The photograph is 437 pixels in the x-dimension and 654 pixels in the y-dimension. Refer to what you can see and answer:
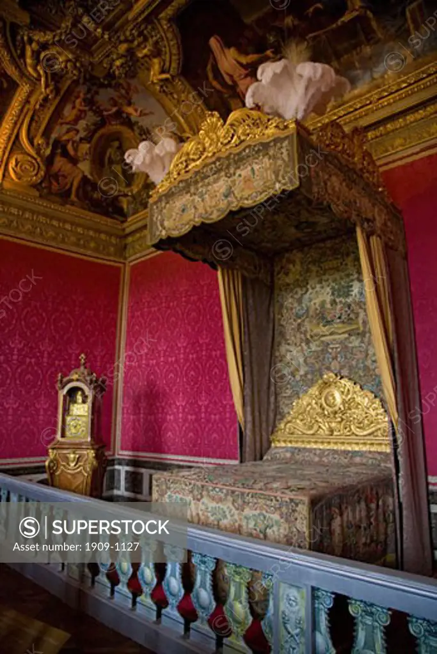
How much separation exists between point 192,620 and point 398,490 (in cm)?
170

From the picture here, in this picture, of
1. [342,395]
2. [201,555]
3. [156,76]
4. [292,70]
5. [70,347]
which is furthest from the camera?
[70,347]

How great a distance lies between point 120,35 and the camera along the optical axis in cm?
502

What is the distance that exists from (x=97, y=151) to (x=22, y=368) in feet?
10.5

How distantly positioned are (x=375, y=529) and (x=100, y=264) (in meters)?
5.32

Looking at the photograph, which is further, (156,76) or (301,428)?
(156,76)

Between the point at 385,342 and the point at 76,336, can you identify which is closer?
the point at 385,342

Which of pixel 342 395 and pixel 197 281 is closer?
pixel 342 395

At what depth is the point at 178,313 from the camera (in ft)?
20.6

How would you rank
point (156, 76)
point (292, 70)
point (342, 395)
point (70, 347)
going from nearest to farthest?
point (292, 70) < point (342, 395) < point (156, 76) < point (70, 347)

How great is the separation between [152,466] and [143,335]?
5.99 feet

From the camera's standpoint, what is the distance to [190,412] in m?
5.83

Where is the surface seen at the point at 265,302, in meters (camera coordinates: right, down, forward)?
(0.49, -0.26, 4.87)

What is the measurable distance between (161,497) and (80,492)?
2.10 metres

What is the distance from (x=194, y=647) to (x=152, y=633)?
0.33 m

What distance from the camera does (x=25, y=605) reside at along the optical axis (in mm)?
3098

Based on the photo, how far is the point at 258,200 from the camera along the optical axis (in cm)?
310

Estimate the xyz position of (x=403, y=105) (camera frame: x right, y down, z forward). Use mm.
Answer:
(1693, -2029, 4273)

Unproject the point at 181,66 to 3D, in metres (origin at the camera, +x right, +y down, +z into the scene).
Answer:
(-0.42, -2.94, 5.25)

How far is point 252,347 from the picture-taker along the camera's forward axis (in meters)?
4.60

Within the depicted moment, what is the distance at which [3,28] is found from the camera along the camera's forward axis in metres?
4.93

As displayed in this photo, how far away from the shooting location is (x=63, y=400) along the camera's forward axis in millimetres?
5488

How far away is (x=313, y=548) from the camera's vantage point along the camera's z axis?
2.60m
